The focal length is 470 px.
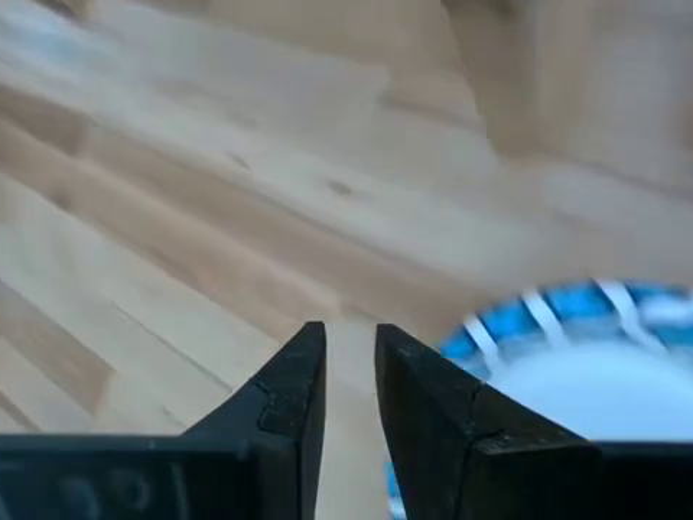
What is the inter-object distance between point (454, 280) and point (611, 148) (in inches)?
3.97

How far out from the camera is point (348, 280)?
0.944 feet

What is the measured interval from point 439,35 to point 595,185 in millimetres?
121

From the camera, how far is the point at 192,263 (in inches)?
13.08

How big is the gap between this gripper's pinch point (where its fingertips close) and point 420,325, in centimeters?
16.6

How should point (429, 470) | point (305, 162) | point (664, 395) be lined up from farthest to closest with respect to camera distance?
point (305, 162) → point (664, 395) → point (429, 470)

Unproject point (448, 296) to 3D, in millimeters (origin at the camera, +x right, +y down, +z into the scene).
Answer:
(56, 20, 266)

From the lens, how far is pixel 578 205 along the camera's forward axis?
245mm

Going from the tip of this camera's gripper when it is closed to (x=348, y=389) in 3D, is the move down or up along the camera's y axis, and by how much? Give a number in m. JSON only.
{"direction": "down", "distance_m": 0.059}

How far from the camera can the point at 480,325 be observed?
0.721ft

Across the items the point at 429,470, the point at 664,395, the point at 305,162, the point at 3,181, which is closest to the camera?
the point at 429,470

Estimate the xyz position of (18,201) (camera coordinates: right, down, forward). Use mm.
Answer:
(-307, -55, 413)

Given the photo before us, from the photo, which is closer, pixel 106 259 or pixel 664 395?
pixel 664 395

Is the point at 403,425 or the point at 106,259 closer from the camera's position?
the point at 403,425

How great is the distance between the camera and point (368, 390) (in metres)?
0.28

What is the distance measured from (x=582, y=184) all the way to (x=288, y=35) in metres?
0.21

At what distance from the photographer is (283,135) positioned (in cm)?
31.0

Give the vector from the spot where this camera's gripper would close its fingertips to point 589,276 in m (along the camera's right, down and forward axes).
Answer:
(0.118, -0.011, 0.132)

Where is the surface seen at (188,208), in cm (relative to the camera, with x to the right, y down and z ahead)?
(-11.6, -3.8, 33.7)

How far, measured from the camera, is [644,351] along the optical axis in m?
0.23

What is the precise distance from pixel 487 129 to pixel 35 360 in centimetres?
41.0

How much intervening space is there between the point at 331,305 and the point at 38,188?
307 mm

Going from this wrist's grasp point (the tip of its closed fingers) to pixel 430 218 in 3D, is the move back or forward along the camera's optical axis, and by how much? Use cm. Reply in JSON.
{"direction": "forward", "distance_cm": 16.2}

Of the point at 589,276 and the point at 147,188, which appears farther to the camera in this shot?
the point at 147,188

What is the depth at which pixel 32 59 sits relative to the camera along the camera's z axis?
0.42 metres

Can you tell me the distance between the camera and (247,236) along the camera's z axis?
0.32 metres

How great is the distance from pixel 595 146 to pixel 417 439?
0.22 m
